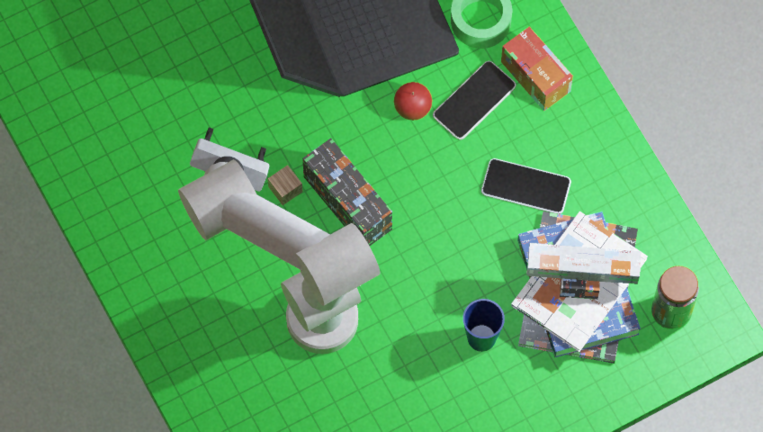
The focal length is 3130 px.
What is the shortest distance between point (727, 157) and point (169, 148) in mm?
1310

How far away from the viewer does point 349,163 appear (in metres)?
5.415

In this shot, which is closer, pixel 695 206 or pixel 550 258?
pixel 550 258

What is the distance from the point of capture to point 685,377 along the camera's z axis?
17.655 feet

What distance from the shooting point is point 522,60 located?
18.058 ft

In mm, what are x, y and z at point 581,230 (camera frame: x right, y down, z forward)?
(345, 26, 5407)

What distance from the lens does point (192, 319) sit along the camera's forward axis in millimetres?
5416

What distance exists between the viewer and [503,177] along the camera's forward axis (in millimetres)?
5498

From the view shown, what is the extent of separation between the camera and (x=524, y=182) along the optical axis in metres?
5.495

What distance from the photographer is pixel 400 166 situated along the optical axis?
5514mm

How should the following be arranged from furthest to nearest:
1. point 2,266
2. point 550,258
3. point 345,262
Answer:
point 2,266 > point 550,258 > point 345,262

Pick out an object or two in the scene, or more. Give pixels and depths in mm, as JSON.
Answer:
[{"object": "jar", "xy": [675, 297], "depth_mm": 5275}]

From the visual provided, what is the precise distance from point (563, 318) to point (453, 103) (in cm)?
46.0

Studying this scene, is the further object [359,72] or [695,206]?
[695,206]

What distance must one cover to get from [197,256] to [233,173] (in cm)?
43.6

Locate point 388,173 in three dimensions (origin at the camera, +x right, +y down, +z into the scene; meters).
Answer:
(0.012, -0.075, 5.510)

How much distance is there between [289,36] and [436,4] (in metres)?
0.303

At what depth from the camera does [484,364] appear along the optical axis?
212.17 inches
